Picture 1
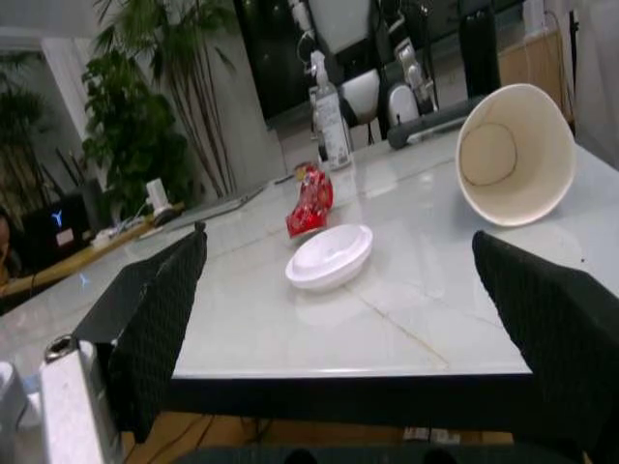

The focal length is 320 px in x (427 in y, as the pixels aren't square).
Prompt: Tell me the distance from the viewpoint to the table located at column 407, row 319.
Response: 220 millimetres

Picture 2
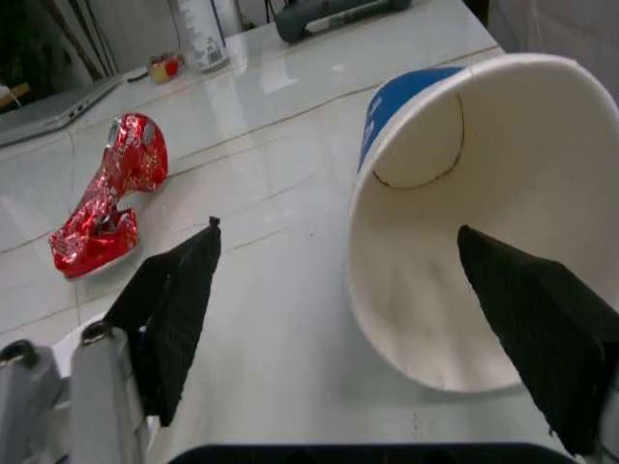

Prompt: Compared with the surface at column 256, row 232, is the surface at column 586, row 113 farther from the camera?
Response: No

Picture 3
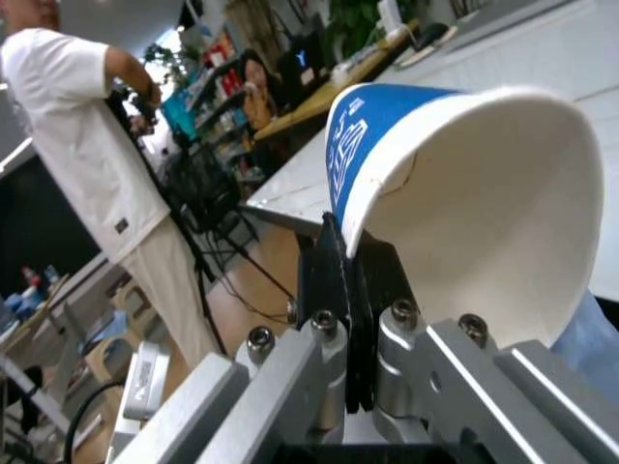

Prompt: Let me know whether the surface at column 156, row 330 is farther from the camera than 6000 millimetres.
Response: No

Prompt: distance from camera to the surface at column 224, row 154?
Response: 3749 millimetres

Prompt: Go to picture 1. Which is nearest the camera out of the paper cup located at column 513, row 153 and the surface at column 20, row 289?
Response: The paper cup located at column 513, row 153

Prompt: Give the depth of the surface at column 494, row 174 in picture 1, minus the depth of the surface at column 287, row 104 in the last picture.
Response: -1771 millimetres

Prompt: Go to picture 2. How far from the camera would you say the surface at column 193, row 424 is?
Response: 137 millimetres

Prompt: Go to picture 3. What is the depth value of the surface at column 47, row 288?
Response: 2525 millimetres

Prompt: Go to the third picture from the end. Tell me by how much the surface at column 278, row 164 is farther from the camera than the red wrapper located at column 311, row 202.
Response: 2452 millimetres

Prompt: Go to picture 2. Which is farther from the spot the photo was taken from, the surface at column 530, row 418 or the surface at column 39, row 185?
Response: The surface at column 39, row 185

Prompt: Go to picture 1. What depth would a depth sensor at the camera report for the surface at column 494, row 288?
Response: 107 millimetres

